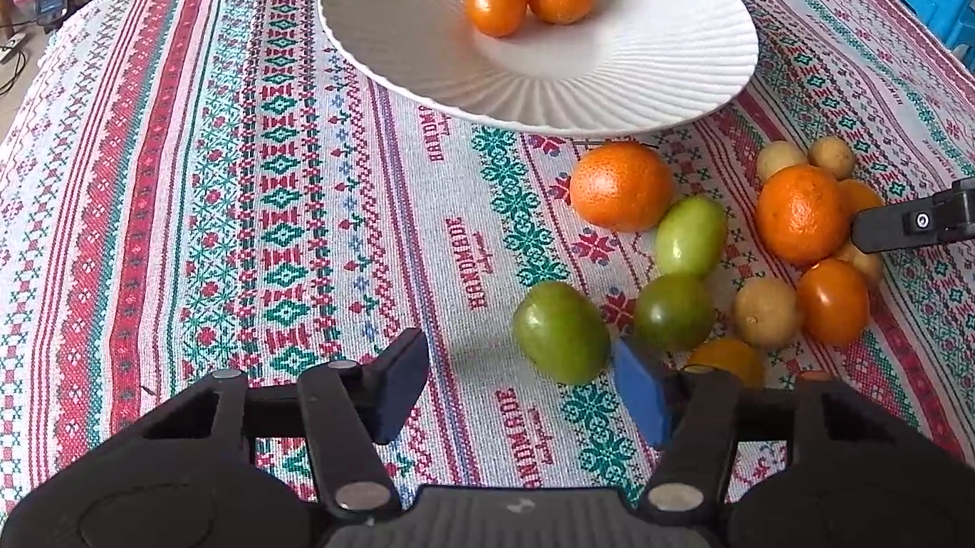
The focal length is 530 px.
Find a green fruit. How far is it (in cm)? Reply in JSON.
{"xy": [562, 333], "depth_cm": 15.3}
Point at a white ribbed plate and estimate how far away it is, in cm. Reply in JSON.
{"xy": [679, 68], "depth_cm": 22.8}
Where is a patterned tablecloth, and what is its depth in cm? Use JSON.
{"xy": [266, 189], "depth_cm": 19.7}
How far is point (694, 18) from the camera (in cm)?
25.2
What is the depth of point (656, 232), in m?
0.205
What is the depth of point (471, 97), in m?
0.194
